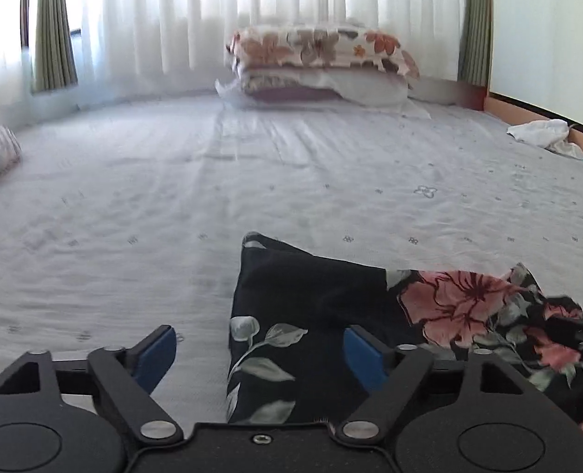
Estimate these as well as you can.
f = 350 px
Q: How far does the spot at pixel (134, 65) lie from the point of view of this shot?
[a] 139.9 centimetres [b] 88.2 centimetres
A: [a] 139.9 centimetres
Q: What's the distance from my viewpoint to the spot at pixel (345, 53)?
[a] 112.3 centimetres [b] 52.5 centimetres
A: [a] 112.3 centimetres
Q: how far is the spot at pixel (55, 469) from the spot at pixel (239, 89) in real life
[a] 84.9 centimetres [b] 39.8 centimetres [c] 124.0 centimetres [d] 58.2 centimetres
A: [c] 124.0 centimetres
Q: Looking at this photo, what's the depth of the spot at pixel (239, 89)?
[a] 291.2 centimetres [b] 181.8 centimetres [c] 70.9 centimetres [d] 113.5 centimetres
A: [d] 113.5 centimetres
